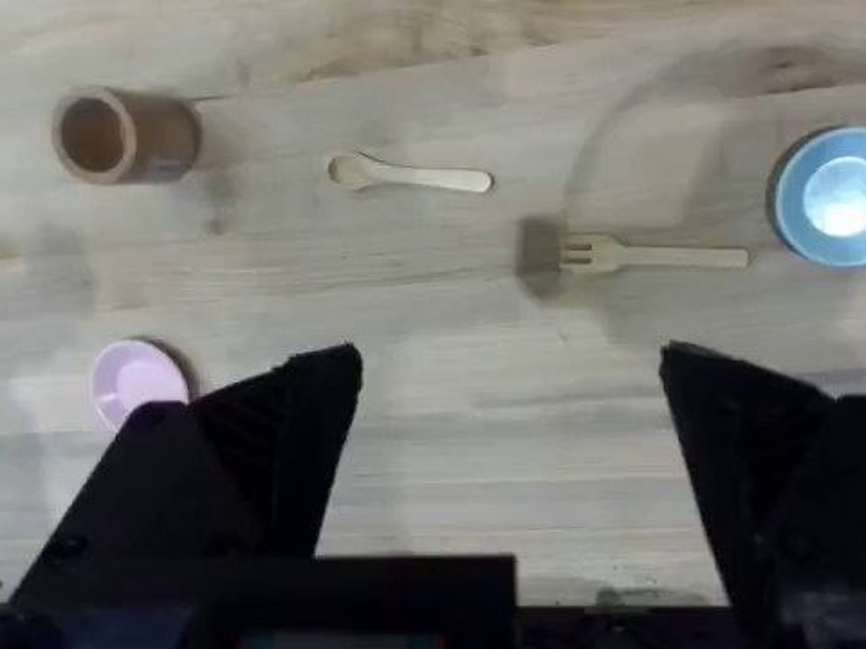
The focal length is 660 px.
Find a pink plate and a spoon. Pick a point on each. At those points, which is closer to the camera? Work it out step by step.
Pink plate: at (139, 381), depth ≈ 49.0 cm
Spoon: at (410, 173), depth ≈ 42.4 cm
Comparison: 42.4 < 49.0
Closer: spoon
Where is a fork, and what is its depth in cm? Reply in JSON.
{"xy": [652, 256], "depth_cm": 40.9}
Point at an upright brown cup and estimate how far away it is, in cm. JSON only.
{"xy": [110, 134], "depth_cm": 42.7}
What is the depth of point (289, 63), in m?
0.42
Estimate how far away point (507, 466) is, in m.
0.46
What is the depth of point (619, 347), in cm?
42.7
